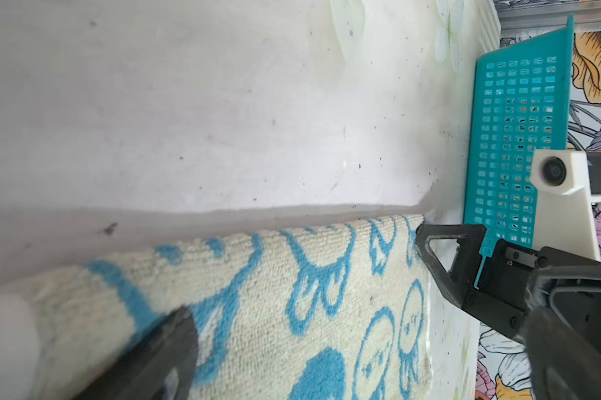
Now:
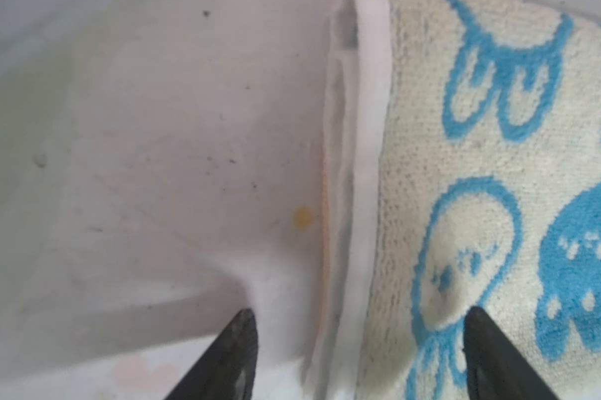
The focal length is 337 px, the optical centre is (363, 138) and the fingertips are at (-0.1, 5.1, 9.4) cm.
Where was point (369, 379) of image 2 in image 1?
out of view
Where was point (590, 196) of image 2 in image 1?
[302, 384]
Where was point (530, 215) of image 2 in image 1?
out of view
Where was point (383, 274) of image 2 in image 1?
out of view
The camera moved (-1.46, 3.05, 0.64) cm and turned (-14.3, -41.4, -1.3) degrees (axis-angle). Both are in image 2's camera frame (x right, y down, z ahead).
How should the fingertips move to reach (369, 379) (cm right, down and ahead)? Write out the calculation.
Match in image 1: out of view, so can't triangulate
Depth ≈ 9.5 cm
Right of the camera ≈ 0.2 cm
Down from the camera ≈ 6.4 cm
From the fingertips = (right, down, depth) − fingertips = (0.2, 6.4, 9.5) − (-0.1, 5.1, 9.4) = (0.3, 1.3, 0.1) cm
Between the fingers? maybe
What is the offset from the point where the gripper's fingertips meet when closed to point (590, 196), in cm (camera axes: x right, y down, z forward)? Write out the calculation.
Match in image 1: (302, 384)
Lens distortion: small, but non-square pixels can throw off triangulation
Depth ≈ 11.2 cm
Right of the camera = (x − centre x) × depth / focal length = (590 − 363) × 11.2 / 337 = 7.5 cm
Down from the camera = (y − centre y) × depth / focal length = (196 − 138) × 11.2 / 337 = 1.9 cm
From the fingertips = (right, down, depth) − fingertips = (7.5, 1.9, 11.2) − (-0.1, 5.1, 9.4) = (7.6, -3.2, 1.8) cm
Between the fingers? no
